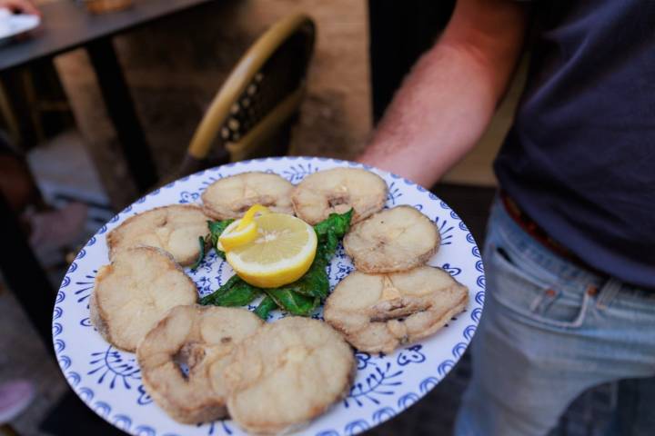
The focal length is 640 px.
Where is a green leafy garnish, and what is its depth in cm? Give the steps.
Location: (289, 292)
Edges: (202, 303), (349, 227)
Apparent size = √((349 − 202)² + (303 − 227)²) = 165 px
Real size ≈ 11.6 cm
Depth = focal length × real size ÷ apparent size = 640 × 11.6 ÷ 165 = 45.0 cm
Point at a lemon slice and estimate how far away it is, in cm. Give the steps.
Location: (275, 252)
Edges: (236, 272), (313, 231)
Apparent size = √((313 − 236)² + (272 − 231)²) = 87 px
Real size ≈ 6.1 cm
Depth = focal length × real size ÷ apparent size = 640 × 6.1 ÷ 87 = 44.9 cm
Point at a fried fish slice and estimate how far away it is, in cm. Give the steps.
Location: (394, 306)
Edges: (325, 319), (467, 293)
Apparent size = √((467 − 325)² + (319 − 293)²) = 144 px
Real size ≈ 9.7 cm
Depth = focal length × real size ÷ apparent size = 640 × 9.7 ÷ 144 = 43.1 cm
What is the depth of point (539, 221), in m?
0.561
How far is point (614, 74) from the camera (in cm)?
48.5
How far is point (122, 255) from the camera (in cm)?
46.5
